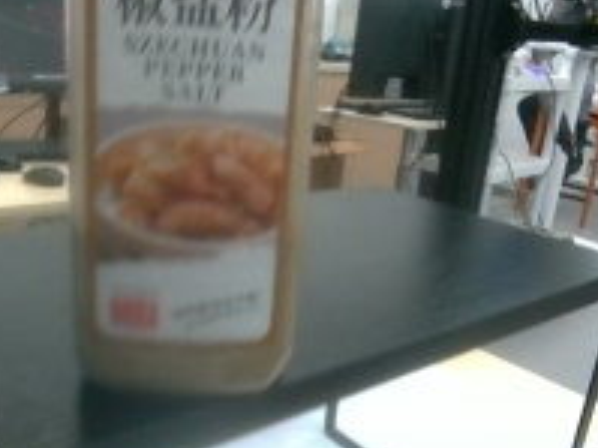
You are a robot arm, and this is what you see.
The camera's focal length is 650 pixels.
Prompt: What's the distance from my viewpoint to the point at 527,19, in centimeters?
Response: That's 140.7 cm.

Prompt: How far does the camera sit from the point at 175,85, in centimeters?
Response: That's 17.0 cm.

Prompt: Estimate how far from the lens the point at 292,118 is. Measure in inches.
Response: It's roughly 7.2 in from the lens.

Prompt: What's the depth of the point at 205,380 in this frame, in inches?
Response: It's roughly 7.5 in from the lens.

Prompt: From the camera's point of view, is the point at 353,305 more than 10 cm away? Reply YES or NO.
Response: YES

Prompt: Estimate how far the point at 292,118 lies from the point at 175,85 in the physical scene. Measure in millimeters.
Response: Around 33 mm, point to point.

